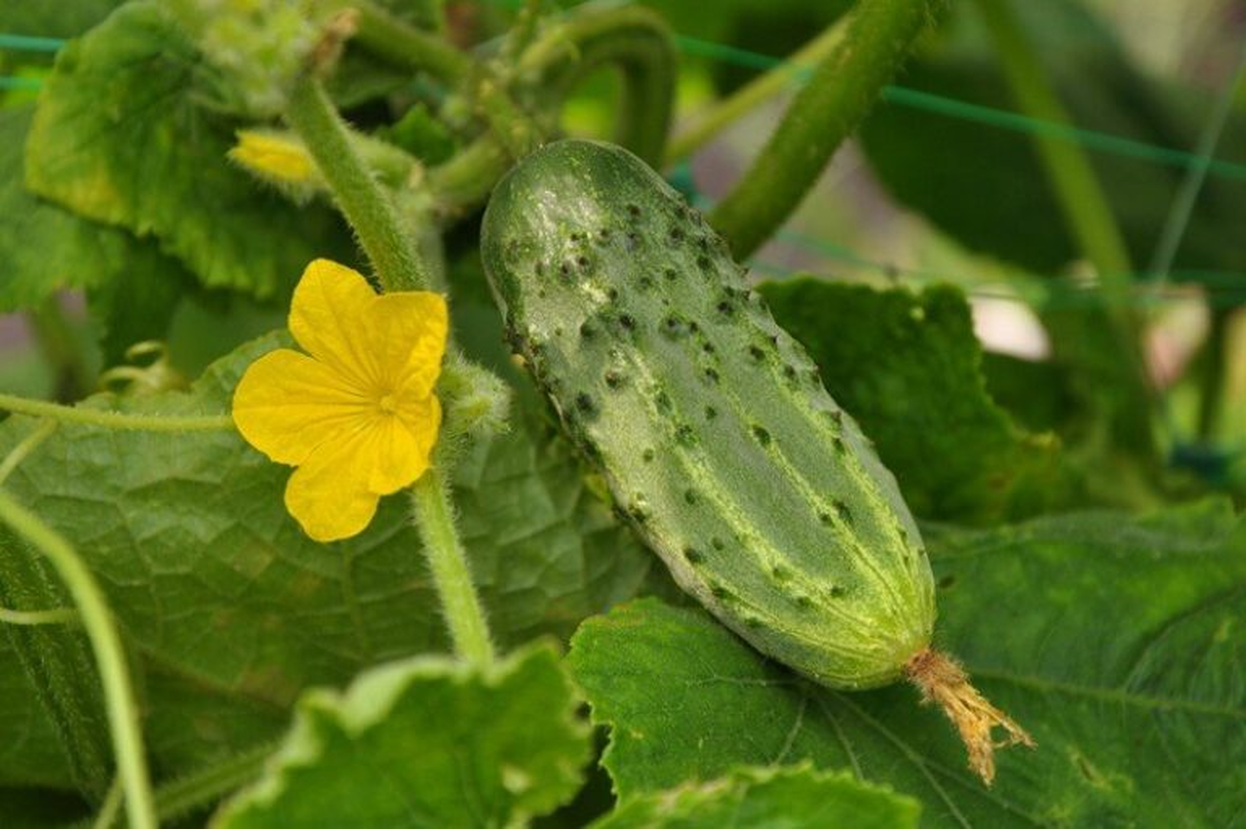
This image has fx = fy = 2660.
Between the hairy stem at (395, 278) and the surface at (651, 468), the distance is 1.9 inches.
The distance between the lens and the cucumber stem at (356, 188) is 16.0 inches.
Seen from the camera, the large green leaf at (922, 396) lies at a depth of 18.9 inches.
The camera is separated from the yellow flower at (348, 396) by 15.6 inches.
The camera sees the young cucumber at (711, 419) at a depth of 16.0 inches.
